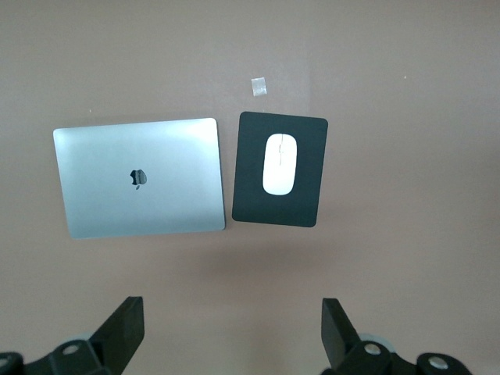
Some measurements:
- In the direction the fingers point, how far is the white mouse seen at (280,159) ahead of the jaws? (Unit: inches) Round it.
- Approximately 16in.
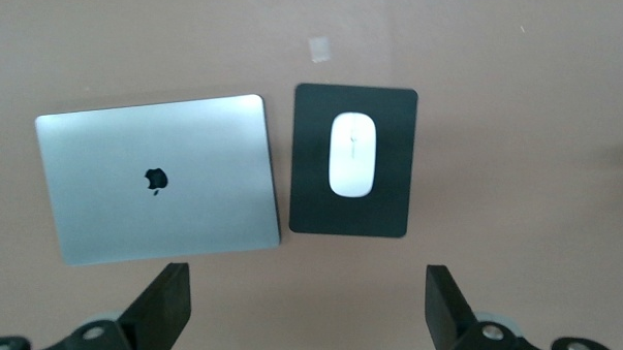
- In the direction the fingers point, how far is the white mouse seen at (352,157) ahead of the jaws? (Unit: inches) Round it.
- Approximately 15in.
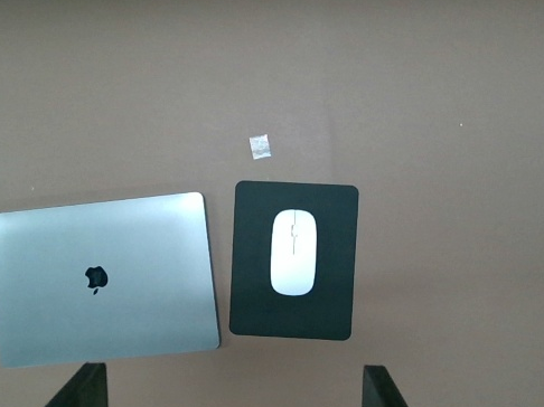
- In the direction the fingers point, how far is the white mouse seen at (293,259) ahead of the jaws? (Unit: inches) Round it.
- Approximately 16in.
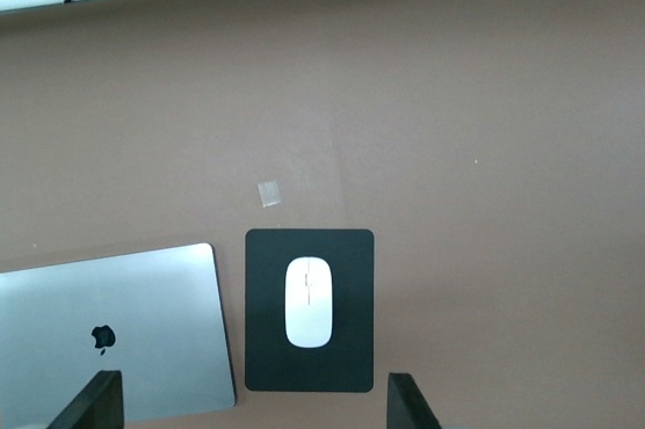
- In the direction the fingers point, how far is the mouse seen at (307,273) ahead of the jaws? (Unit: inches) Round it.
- Approximately 16in.
